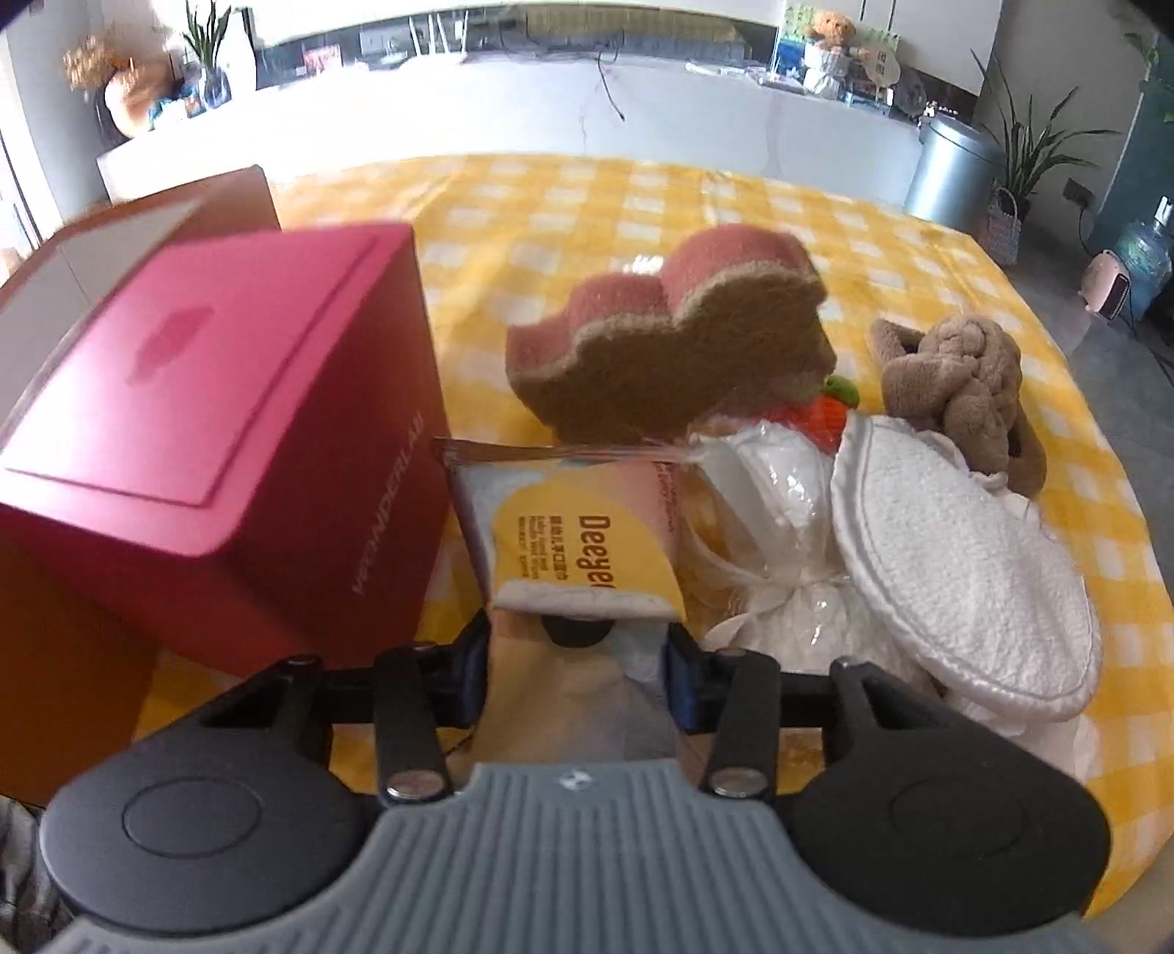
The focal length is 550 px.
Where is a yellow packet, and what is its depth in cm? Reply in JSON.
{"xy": [569, 531], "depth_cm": 12.3}
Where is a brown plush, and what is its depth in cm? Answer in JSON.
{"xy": [642, 356], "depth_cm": 18.8}
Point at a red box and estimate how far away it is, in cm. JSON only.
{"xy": [221, 465], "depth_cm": 9.3}
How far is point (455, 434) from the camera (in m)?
0.24
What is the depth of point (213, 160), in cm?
139.7
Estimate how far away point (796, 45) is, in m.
1.14
